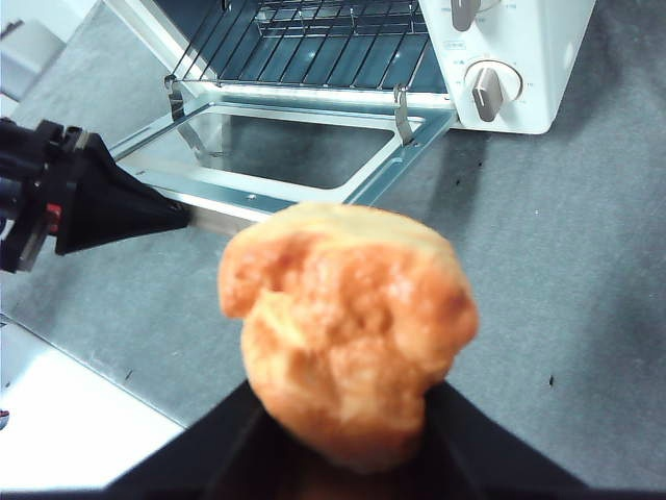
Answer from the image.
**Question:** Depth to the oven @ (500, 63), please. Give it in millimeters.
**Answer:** It's about 284 mm away.

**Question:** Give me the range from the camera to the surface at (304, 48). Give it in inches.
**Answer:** It's 19.8 in away.

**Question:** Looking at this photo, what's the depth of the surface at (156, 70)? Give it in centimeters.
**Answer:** Roughly 64.5 cm from the viewpoint.

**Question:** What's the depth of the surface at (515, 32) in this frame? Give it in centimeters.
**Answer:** The camera is 26.1 cm from the surface at (515, 32).

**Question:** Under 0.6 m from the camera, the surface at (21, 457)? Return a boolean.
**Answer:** true

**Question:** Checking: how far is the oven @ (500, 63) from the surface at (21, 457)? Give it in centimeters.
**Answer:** Estimated: 52.1 cm.

